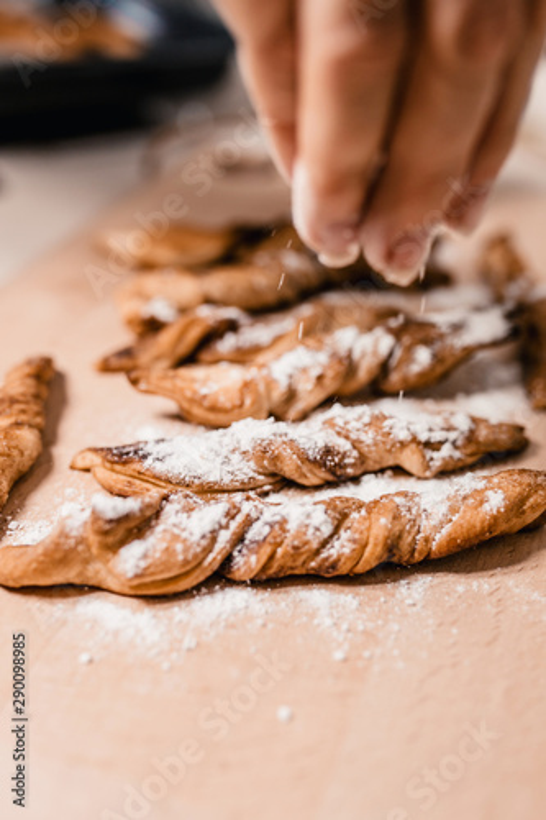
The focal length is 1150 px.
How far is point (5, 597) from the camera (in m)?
0.340
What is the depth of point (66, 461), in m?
0.387
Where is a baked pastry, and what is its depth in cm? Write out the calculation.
Position in the image: (302, 451)
Opposite edges: (76, 468), (522, 432)
Span in the image = √((522 − 76)² + (468 − 432)²) = 447 px
Real span ≈ 14.5 cm
Depth = focal length × real span ÷ span in the image = 1150 × 14.5 ÷ 447 = 37.3 cm
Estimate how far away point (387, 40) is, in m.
0.252
